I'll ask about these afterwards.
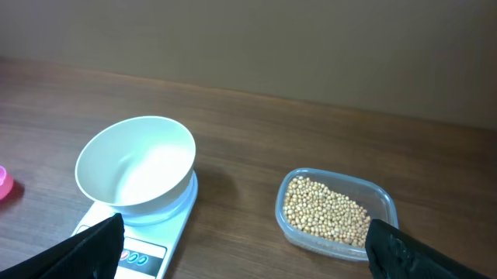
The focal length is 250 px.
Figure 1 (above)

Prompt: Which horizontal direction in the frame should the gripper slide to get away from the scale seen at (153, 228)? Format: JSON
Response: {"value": "right"}

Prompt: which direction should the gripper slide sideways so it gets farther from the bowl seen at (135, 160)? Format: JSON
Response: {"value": "right"}

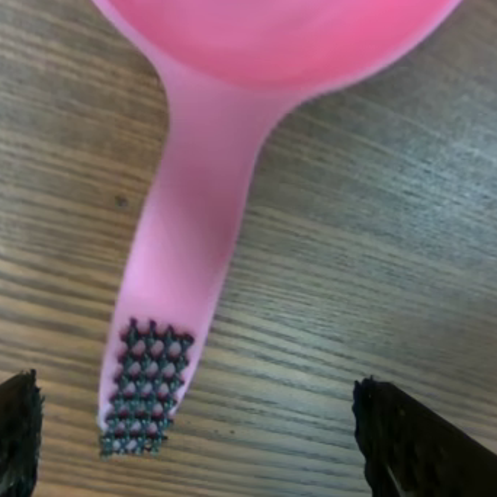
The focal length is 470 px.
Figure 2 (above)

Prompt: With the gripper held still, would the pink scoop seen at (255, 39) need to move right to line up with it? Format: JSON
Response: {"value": false}

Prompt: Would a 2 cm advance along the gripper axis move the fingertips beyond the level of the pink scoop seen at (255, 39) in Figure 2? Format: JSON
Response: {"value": false}

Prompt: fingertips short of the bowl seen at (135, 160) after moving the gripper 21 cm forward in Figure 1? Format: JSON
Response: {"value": true}

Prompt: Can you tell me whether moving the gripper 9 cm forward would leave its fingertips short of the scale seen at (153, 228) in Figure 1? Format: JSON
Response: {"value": true}

